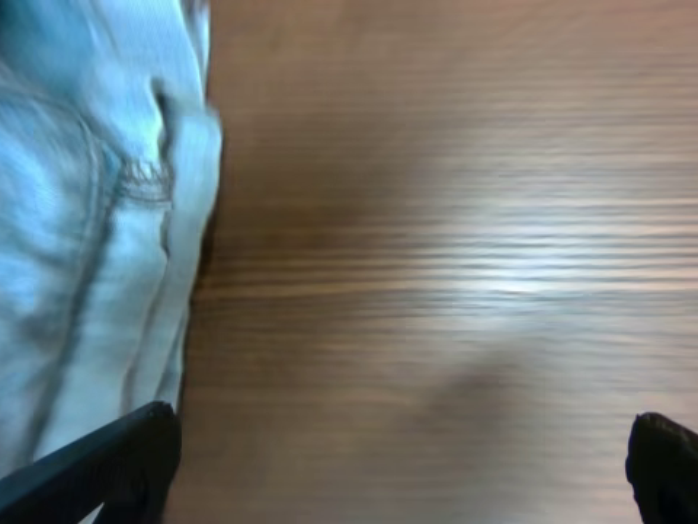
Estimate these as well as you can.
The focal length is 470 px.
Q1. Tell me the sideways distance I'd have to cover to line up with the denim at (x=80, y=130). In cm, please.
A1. 9.3 centimeters left

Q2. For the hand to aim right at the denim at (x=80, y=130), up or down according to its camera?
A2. Up

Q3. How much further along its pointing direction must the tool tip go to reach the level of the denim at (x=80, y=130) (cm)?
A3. Roughly 6.7 centimeters

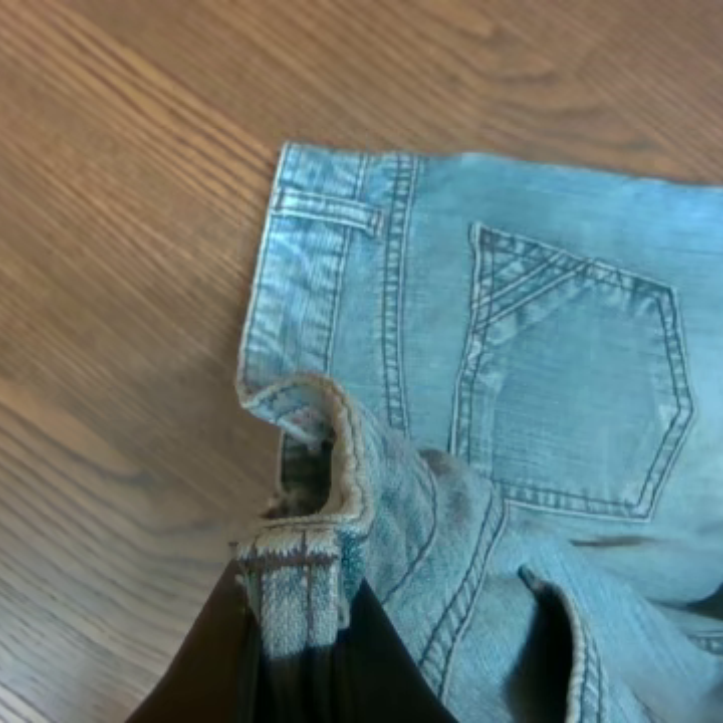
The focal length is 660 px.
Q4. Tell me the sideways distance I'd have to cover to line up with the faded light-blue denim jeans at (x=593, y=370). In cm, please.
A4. 14.6 centimeters right

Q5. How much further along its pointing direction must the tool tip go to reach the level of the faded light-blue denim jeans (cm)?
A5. Roughly 22.1 centimeters

